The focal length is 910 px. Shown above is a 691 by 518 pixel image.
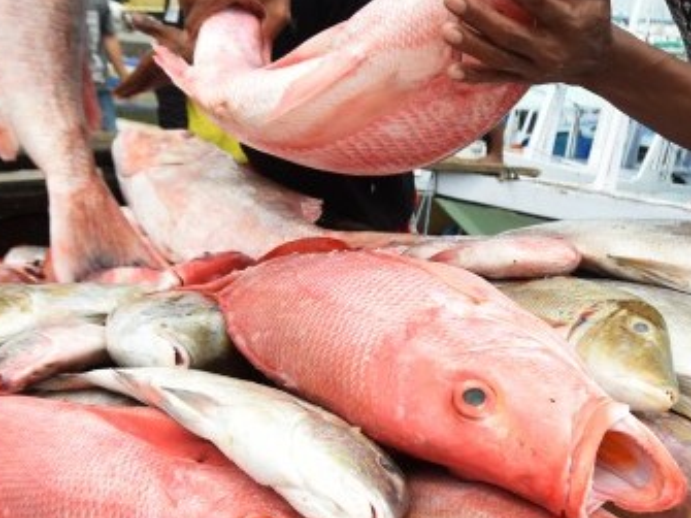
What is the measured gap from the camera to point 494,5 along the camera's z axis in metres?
1.28

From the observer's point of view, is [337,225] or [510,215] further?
[510,215]

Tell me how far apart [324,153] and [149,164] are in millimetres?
1109

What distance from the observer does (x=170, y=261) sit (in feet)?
8.24

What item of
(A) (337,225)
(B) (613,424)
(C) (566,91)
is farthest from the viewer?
(C) (566,91)

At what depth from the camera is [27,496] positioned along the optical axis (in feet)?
4.29

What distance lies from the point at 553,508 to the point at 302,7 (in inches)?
79.2

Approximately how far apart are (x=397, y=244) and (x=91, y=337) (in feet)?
1.94

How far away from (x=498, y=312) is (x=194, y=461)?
46cm

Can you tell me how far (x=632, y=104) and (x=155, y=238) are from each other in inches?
57.6

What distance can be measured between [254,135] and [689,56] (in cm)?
143

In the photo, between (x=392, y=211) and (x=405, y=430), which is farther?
(x=392, y=211)

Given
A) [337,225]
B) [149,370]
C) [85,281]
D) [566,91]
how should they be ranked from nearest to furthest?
1. [149,370]
2. [85,281]
3. [337,225]
4. [566,91]

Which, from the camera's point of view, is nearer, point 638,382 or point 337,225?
point 638,382

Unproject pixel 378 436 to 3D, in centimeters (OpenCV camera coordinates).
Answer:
(5, 24, 130)

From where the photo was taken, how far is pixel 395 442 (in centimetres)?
128

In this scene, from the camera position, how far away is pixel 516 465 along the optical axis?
3.71 feet

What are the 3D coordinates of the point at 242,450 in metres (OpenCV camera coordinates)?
(-0.12, 0.24, 1.24)

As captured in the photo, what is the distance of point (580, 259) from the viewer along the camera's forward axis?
5.87 ft

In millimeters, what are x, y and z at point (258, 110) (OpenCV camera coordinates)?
(-141, -255, 1591)

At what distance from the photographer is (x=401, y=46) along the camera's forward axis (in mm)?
1417

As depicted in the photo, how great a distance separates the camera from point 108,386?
5.27ft

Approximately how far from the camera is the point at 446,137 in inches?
61.1
